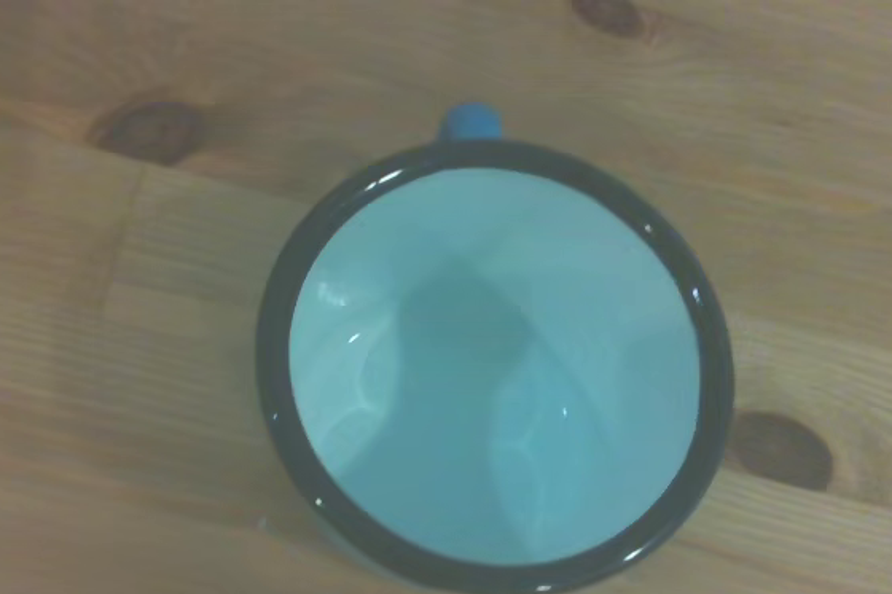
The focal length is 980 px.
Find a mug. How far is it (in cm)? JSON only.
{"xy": [496, 368], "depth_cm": 26.4}
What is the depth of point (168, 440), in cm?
25.2
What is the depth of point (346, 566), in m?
0.250
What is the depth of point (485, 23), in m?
0.294
